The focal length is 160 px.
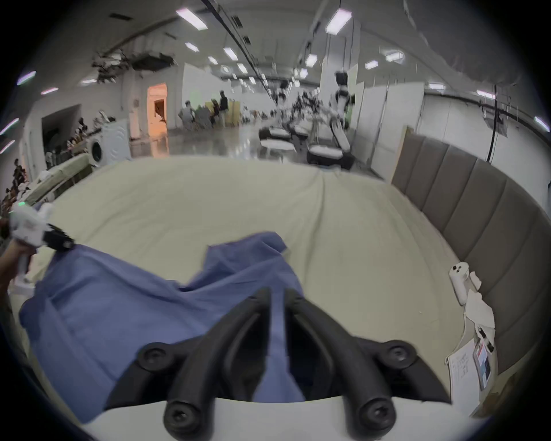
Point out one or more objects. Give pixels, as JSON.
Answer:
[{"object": "grey padded headboard", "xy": [477, 238]}, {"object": "white handheld controller", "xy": [459, 281]}]

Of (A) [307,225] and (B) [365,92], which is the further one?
(B) [365,92]

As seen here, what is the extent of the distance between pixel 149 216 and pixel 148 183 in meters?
0.265

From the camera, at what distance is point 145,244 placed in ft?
0.869

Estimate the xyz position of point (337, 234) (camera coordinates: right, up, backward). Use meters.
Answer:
(0.144, -0.032, -0.363)

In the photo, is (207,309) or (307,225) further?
(307,225)

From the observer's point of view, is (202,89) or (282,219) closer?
(282,219)

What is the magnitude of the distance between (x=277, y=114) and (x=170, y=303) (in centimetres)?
386.3

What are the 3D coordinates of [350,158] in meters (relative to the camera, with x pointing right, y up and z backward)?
(1.096, 0.907, -2.107)

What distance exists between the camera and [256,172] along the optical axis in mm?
648

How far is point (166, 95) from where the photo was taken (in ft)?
14.698

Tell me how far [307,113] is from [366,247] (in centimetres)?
485.9

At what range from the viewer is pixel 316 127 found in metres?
3.365

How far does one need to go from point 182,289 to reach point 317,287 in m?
0.201

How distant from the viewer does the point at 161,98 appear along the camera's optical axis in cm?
453.7

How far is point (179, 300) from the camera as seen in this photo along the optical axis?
16.7 centimetres

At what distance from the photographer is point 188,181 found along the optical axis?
519 mm

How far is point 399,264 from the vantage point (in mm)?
292
